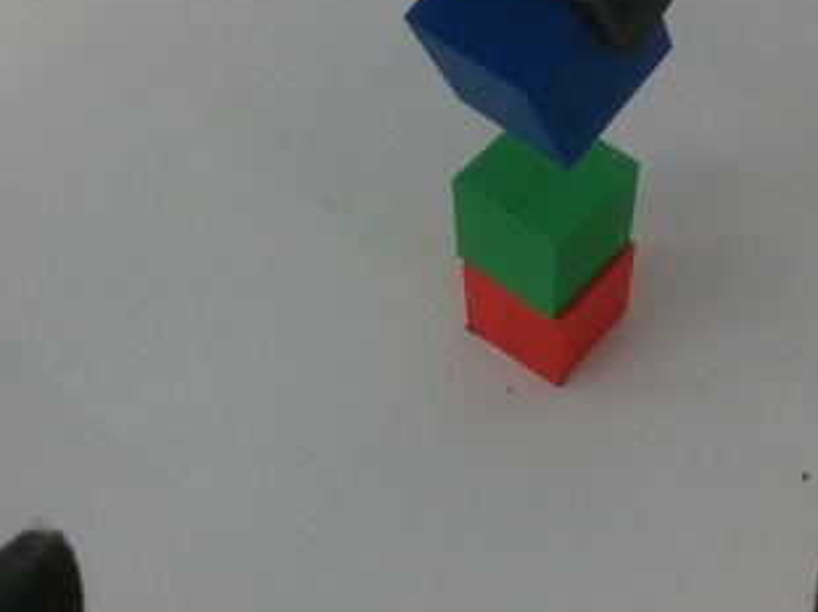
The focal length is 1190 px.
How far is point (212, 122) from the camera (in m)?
0.598
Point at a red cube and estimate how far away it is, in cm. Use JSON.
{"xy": [547, 323], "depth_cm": 46.4}
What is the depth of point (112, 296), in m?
0.544
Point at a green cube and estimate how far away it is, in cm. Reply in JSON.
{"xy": [542, 217], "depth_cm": 42.5}
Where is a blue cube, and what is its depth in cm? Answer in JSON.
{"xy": [539, 59], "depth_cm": 31.0}
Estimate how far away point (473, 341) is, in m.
0.514
